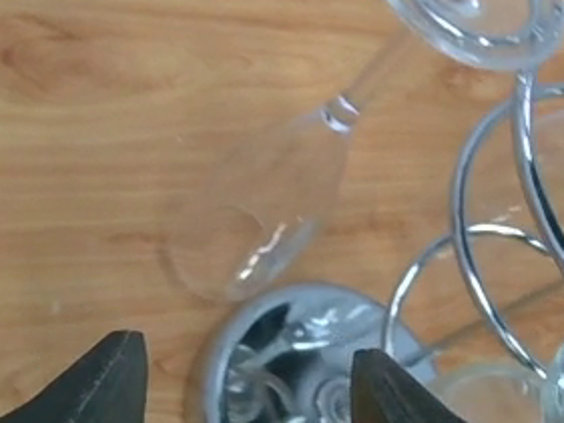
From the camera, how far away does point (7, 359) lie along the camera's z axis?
38.3cm

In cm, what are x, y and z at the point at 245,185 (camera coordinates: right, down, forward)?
(-2.1, -1.4, 48.6)

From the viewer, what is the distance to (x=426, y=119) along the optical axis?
0.58m

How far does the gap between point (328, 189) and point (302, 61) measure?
100mm

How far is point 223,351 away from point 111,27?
201 millimetres

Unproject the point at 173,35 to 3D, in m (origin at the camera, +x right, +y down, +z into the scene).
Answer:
(-0.064, -0.104, 0.515)

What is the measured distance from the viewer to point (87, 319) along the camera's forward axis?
41.0 cm

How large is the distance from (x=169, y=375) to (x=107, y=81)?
0.17 metres

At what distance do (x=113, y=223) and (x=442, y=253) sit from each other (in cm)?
20.8

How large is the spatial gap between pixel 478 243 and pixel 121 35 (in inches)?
9.97

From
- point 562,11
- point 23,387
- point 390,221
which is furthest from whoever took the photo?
point 390,221

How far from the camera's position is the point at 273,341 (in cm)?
43.4

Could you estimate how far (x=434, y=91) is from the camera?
1.973 ft

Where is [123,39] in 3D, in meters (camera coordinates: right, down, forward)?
(-0.091, -0.098, 0.495)

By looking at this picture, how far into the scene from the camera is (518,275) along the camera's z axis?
21.95 inches

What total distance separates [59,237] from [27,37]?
0.12 m

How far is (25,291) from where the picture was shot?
40.1 centimetres

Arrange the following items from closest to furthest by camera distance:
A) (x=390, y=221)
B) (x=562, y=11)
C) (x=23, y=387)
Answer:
(x=562, y=11) → (x=23, y=387) → (x=390, y=221)

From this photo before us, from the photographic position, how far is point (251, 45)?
0.54m

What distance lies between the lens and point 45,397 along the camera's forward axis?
0.364ft

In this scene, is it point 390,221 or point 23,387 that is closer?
point 23,387

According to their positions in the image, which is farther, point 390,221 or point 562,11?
point 390,221

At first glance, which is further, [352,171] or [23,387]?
[352,171]
